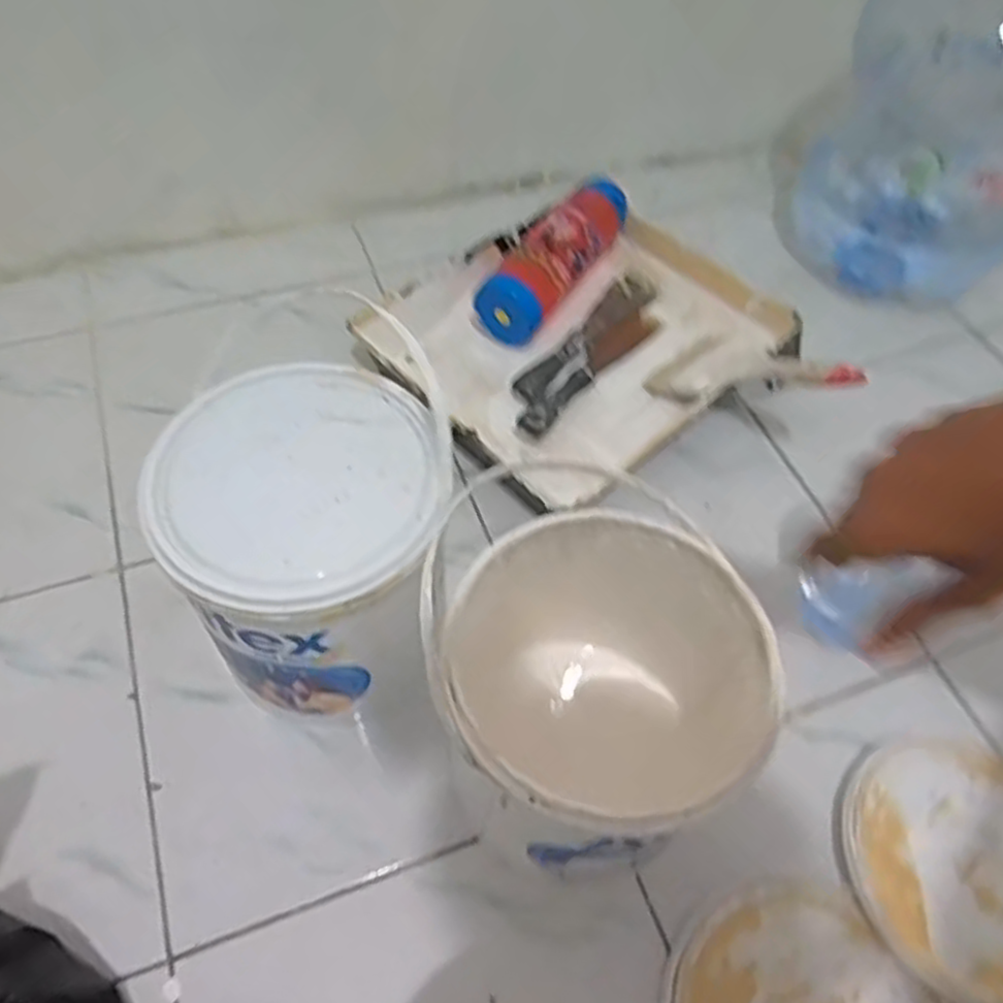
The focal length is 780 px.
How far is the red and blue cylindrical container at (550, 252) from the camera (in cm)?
78.5
